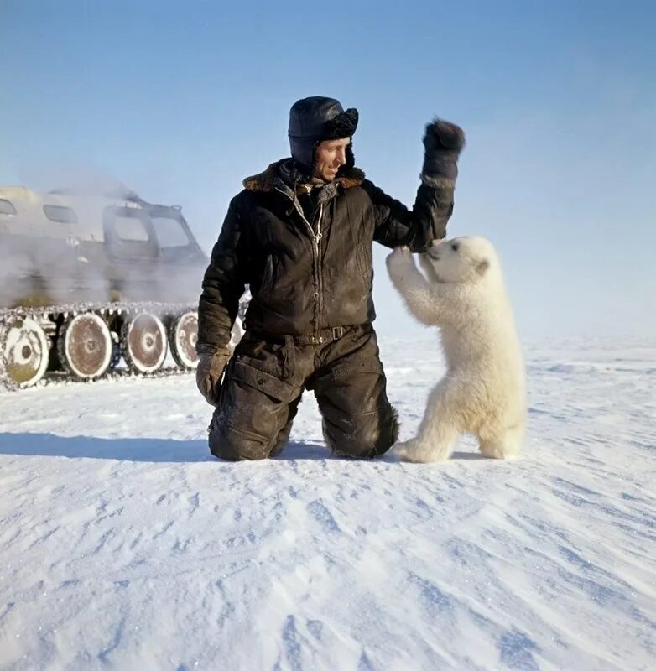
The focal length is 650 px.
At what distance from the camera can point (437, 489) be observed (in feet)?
7.67

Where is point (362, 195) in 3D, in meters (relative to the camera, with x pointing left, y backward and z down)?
(-0.17, -3.12, -0.67)

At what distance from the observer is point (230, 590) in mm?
1523

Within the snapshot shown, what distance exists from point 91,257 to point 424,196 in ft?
21.9

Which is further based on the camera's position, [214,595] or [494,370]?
[494,370]

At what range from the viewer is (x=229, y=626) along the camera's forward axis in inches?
53.5

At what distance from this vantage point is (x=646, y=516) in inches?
83.0

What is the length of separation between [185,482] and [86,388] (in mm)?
5039

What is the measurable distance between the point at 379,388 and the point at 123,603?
71.7 inches

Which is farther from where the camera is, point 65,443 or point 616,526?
point 65,443

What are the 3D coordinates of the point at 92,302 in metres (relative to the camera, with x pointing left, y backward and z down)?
(2.90, -7.98, -0.41)

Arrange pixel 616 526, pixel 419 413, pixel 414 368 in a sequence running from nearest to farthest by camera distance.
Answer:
pixel 616 526 < pixel 419 413 < pixel 414 368

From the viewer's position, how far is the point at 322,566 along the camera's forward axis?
165 cm

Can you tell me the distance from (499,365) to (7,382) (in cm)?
577

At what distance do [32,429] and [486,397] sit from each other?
10.4ft

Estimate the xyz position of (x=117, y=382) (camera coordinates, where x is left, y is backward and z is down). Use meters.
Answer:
(2.59, -7.96, 0.57)

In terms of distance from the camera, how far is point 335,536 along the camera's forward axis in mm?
1868

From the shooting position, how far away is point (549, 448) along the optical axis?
323 cm

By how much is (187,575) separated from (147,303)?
7.21 m

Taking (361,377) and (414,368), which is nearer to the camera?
(361,377)

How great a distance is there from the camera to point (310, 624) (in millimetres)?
1352

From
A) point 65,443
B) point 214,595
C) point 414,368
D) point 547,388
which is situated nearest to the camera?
point 214,595

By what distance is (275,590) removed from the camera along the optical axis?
4.97 ft
